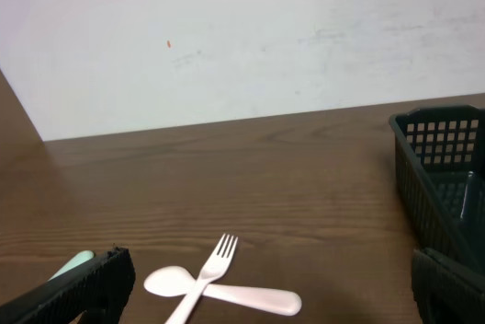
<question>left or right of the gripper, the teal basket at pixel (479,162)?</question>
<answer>right</answer>
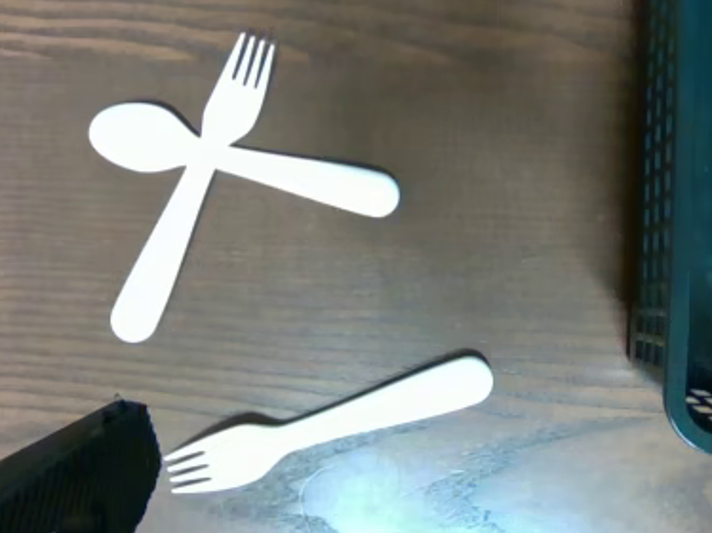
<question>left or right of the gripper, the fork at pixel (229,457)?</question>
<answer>left</answer>
